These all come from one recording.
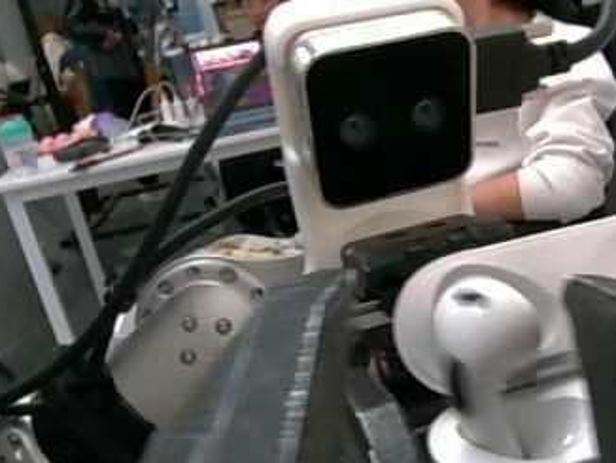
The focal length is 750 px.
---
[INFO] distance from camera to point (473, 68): 7.0 inches
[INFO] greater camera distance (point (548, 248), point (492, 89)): Point (492, 89)
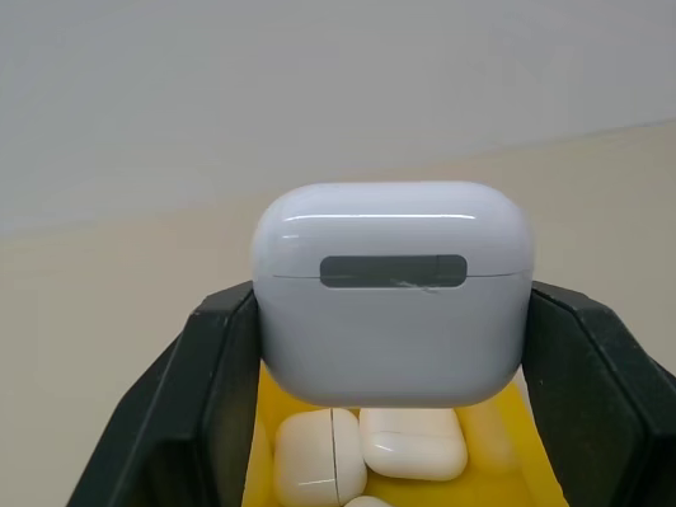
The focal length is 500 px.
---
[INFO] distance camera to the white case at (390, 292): 3.3 inches
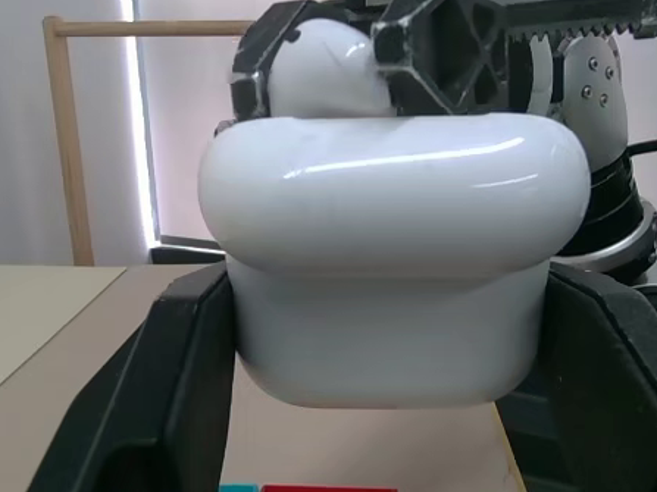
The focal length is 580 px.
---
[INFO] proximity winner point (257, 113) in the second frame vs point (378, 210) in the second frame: Point (378, 210) in the second frame
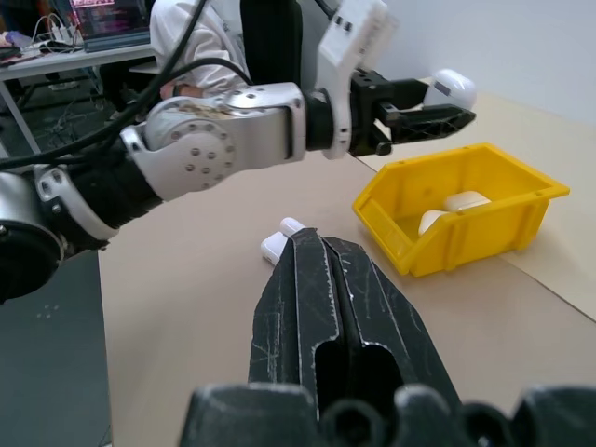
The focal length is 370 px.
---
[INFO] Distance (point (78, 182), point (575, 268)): 17.5 inches
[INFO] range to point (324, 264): 2.9 inches
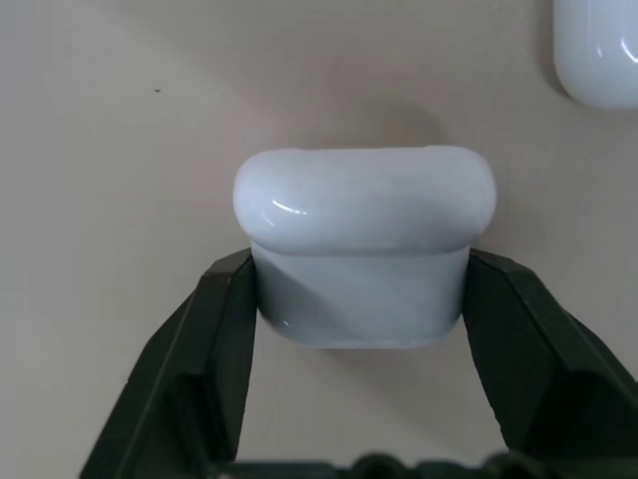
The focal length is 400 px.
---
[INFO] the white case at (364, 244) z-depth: 3.0 inches
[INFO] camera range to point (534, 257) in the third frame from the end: 3.0 inches
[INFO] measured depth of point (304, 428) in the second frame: 9.2 inches
